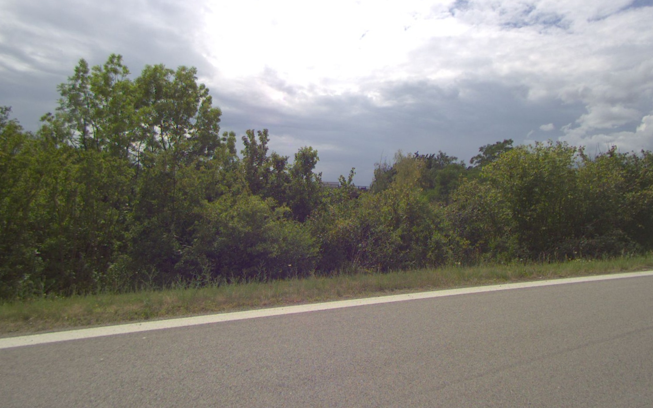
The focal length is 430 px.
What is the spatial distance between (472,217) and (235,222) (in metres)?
11.7

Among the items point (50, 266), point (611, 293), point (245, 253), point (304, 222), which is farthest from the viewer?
point (304, 222)

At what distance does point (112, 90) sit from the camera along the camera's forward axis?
16128 millimetres

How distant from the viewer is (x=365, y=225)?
15.1 m

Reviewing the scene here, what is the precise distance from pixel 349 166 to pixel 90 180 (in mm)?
9587

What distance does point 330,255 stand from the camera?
13.5 meters

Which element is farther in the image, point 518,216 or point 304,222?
point 518,216

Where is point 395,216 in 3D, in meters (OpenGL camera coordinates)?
(2.49, -0.43, -16.03)

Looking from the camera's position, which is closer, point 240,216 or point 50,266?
point 50,266

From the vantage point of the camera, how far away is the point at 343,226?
48.9 feet

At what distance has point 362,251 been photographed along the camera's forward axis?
1351cm

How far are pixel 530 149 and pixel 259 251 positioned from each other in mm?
14141

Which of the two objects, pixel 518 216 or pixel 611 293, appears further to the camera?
pixel 518 216

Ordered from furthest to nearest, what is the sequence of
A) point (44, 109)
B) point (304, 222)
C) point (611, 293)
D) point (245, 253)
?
point (44, 109) > point (304, 222) > point (245, 253) > point (611, 293)

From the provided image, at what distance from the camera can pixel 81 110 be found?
16245mm

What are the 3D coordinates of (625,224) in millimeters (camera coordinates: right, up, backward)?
(11897, -777, -18263)

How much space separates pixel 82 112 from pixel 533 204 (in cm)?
1728

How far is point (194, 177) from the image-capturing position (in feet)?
38.5

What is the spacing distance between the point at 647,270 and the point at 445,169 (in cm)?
5380

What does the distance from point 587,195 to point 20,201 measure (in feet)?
63.0

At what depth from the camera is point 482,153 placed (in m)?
66.7

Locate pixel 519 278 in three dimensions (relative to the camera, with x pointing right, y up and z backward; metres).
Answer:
(3.49, -1.30, -8.22)

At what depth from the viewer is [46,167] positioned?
347 inches
